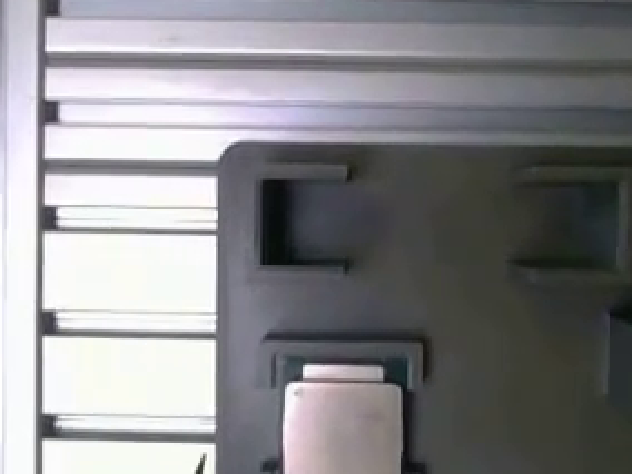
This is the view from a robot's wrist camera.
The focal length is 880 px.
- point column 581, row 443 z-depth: 324 mm.
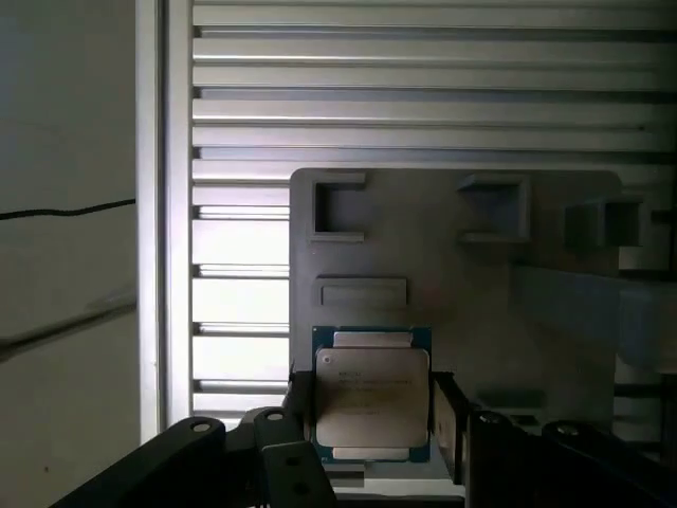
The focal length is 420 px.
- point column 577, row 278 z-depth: 189 mm.
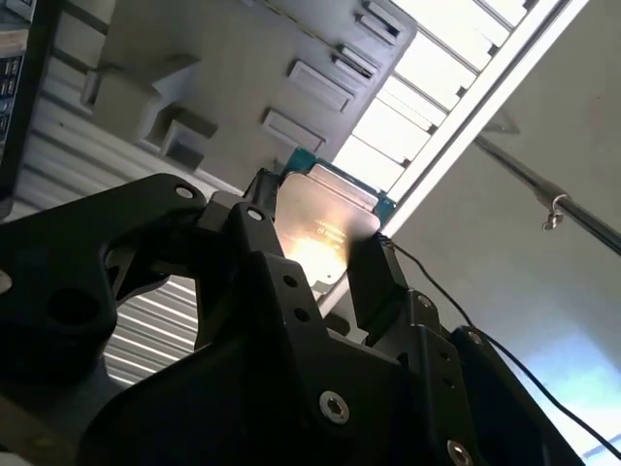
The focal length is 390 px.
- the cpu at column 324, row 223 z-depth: 146 mm.
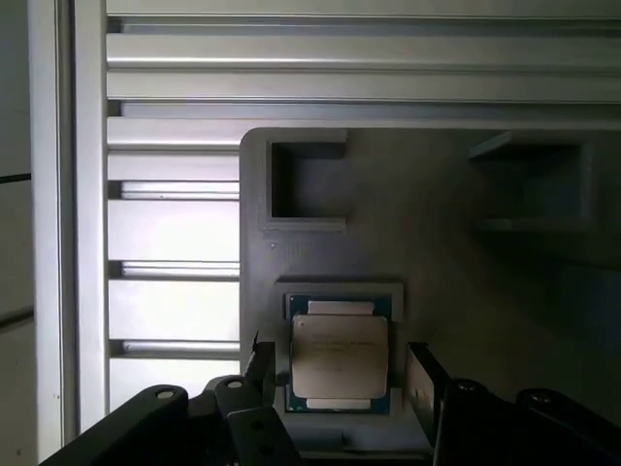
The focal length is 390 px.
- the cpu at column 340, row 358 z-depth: 169 mm.
